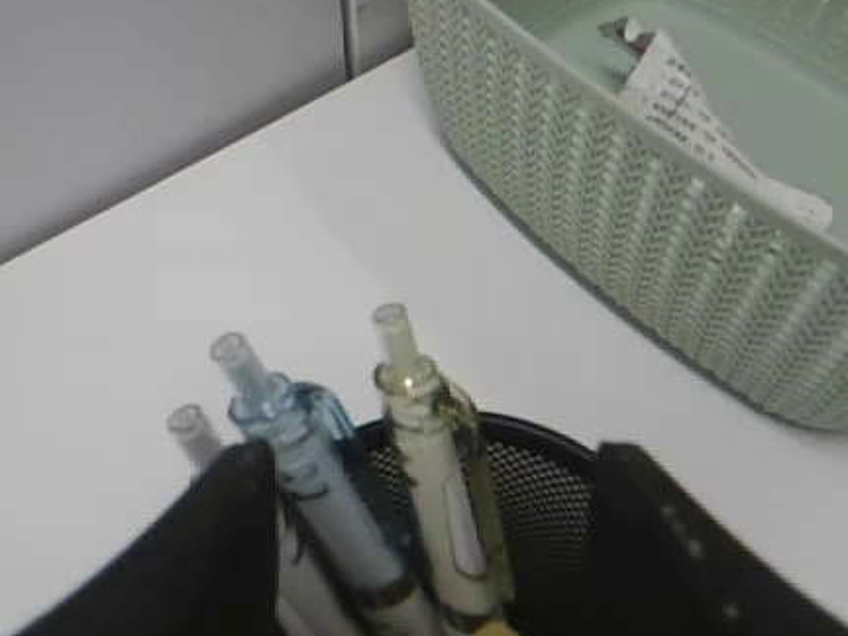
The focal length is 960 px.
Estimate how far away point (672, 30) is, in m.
0.38
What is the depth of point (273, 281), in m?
0.30
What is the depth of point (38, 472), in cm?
26.6
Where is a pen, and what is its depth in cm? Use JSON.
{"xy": [432, 417], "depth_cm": 15.3}
